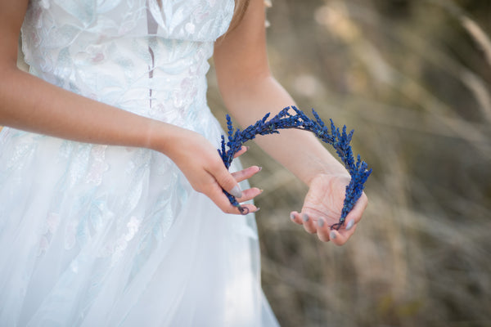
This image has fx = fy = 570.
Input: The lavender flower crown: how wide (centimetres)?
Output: I'd estimate 19.5 cm.
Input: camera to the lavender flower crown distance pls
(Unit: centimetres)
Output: It's about 73.1 cm away.
